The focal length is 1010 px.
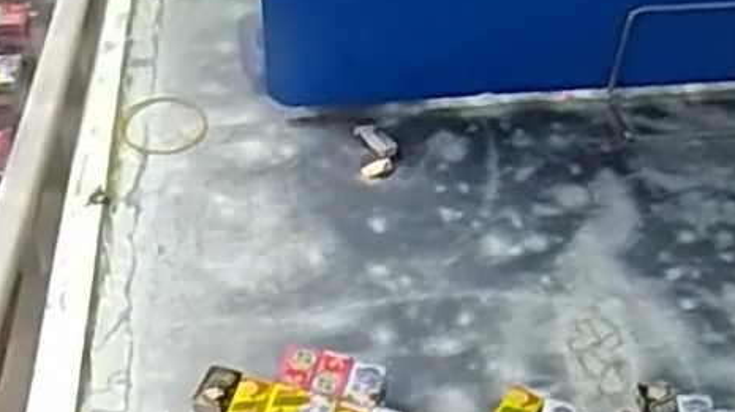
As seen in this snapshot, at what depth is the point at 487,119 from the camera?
68.8 cm

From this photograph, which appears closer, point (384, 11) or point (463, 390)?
point (463, 390)

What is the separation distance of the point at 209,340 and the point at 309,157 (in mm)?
157

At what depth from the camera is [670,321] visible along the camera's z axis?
1.861 ft

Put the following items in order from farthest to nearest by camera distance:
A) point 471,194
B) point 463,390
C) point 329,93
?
point 329,93, point 471,194, point 463,390

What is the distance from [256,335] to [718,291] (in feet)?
0.865

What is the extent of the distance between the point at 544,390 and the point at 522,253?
0.324ft

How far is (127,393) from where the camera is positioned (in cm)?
53.0

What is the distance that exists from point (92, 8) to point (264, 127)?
208 millimetres

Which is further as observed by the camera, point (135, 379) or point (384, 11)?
point (384, 11)

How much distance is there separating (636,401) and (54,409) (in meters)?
0.300

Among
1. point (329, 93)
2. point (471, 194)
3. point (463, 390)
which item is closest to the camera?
point (463, 390)

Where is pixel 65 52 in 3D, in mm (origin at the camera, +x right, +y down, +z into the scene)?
(-219, -111, 727)

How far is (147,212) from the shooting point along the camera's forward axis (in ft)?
2.054

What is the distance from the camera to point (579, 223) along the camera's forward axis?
24.45 inches

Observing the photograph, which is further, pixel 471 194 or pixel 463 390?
pixel 471 194

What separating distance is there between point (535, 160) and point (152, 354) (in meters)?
0.276

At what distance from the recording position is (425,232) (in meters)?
0.615

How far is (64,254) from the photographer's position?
0.597m

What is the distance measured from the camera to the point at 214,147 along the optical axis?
0.667 metres

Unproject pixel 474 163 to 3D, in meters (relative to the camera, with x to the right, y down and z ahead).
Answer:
(0.069, -0.028, 0.657)

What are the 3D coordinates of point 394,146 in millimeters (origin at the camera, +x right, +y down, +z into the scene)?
(17, -39, 658)

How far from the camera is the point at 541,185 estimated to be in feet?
2.117
